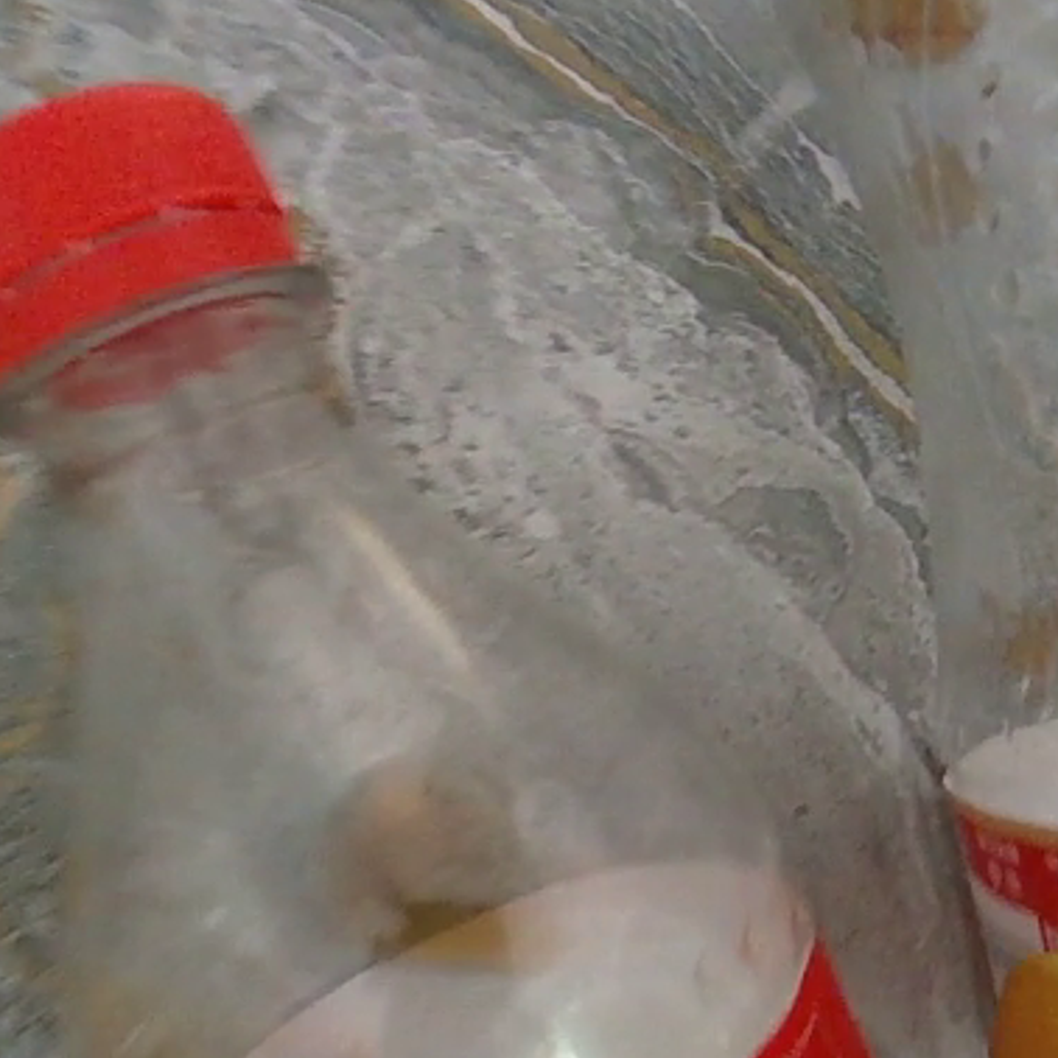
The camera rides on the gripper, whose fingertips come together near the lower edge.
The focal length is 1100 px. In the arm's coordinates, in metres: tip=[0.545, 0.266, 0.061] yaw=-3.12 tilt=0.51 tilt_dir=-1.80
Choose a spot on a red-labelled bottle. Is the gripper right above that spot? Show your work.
Red-labelled bottle: at (485, 1020)
Spot straight below the gripper: (461, 1016)
Error right in the image: about -0.001 m
Error up in the image: about 0.004 m
Image right, in the arm's axes = (cos(yaw), sin(yaw)) = (cos(-3.12), sin(-3.12)) = (-1.000, -0.022)
Image up, in the arm's axes = (-sin(yaw), cos(yaw)) = (0.022, -1.000)
Move = error right * image right + error up * image up = -0.001 * (-1.000, -0.022) + 0.004 * (0.022, -1.000) = (0.001, -0.004) m
Goal = tip + move = (0.545, 0.266) + (0.001, -0.004) = (0.546, 0.262) m
Distance to move = sqrt(0.001^2 + (-0.004)^2) = 0.004 m
Lined up (within 0.02 m)? 0.004 < 0.02, so yes
